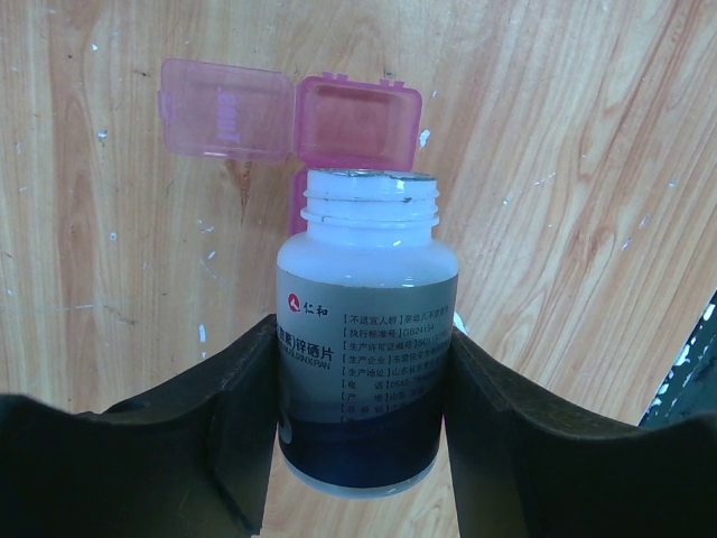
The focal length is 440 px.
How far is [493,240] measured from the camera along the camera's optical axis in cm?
17.6

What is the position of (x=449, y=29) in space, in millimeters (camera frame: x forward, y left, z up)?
(148, -29, 83)

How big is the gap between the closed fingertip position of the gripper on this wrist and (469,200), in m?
0.07

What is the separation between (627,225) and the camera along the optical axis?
173 mm

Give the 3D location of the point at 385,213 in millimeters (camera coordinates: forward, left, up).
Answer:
(103, -5, 14)

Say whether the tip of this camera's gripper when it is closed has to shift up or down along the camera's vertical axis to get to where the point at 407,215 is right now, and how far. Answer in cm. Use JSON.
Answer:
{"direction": "up", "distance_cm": 3.2}

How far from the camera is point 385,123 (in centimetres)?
15.7

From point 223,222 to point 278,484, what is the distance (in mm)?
142

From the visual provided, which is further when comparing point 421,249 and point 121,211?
point 121,211

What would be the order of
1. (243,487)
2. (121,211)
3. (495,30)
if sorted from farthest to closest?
1. (121,211)
2. (495,30)
3. (243,487)

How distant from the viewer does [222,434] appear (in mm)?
81

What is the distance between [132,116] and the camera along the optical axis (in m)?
0.16

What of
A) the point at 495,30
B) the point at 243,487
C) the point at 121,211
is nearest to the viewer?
the point at 243,487

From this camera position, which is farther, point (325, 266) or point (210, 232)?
point (210, 232)

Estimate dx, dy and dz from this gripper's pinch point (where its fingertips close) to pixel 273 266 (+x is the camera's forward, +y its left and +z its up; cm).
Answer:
(3.2, 3.7, 2.1)

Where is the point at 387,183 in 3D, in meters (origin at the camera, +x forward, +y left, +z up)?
(0.101, -0.005, 0.021)

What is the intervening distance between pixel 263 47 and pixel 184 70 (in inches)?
1.28

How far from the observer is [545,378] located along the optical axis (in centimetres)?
20.1

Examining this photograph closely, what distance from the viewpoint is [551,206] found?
0.559 ft

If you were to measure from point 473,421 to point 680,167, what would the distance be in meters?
0.14

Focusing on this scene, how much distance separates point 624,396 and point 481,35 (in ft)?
0.56

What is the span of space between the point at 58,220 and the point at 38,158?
24 mm

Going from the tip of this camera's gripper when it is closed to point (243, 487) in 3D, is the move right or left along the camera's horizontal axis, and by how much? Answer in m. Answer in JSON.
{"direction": "left", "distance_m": 0.026}

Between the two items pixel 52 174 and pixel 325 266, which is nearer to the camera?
pixel 325 266

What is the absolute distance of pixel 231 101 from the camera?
0.445 feet

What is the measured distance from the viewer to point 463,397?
0.11m
